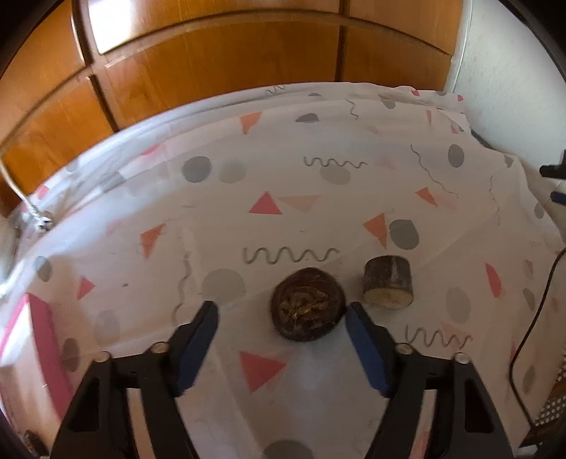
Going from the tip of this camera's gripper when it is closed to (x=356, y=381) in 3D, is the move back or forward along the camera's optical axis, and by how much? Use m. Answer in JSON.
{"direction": "back", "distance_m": 0.023}

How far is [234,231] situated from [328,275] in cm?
8.2

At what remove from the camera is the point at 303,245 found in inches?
6.33

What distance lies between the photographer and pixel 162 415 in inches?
1.44

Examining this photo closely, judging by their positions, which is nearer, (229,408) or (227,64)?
(229,408)

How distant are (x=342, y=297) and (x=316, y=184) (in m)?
0.115

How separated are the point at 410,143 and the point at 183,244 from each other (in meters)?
0.260

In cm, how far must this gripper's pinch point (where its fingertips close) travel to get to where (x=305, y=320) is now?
2.4

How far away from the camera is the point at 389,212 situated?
0.176 meters

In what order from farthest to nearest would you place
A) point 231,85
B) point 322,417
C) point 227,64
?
point 231,85 > point 227,64 > point 322,417

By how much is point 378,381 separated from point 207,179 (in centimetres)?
20.5

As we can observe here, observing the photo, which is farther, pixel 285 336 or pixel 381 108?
pixel 381 108

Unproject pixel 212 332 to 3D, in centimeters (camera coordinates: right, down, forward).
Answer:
(-3.2, 3.9, 9.0)

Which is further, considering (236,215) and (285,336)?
(236,215)

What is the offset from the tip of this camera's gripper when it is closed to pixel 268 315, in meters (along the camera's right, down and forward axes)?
(-0.008, 0.009, 0.002)

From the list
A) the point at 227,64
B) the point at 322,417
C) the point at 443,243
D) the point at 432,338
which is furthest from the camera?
the point at 227,64

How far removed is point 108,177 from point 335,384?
0.274 m

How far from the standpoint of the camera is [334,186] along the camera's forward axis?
0.193 metres

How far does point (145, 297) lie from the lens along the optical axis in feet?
0.447

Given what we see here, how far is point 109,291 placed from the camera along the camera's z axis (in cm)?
13.5

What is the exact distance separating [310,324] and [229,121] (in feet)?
0.675

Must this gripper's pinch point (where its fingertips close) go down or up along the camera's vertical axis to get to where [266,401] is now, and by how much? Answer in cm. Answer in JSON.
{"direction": "down", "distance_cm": 5.5}

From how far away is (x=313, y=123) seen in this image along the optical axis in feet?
0.730

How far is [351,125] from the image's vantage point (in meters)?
0.227

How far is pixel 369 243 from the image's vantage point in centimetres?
16.0

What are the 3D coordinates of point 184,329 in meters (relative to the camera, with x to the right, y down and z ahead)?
(-0.040, 0.034, 0.078)

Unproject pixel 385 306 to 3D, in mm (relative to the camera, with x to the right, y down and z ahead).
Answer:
(70, 41, 131)
